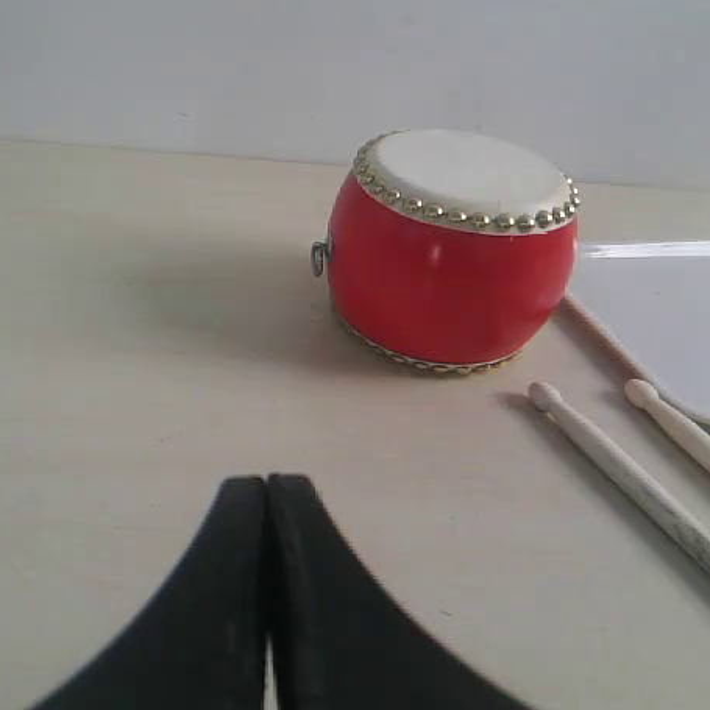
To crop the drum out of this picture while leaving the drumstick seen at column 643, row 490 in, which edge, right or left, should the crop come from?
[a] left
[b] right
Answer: a
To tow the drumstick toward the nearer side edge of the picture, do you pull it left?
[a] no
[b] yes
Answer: a
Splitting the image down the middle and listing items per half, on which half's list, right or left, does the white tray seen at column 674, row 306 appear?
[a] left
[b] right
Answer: b
